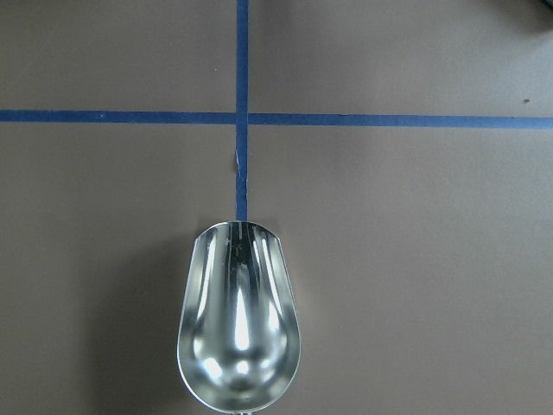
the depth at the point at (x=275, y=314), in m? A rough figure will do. 0.33 m.
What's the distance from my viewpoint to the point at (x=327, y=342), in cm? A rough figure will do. 35 cm.
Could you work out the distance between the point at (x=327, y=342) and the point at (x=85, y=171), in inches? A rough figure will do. 10 in.
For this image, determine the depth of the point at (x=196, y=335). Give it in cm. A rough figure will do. 32 cm.
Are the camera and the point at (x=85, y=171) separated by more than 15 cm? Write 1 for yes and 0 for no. 1
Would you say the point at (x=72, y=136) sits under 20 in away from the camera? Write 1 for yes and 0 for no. 1
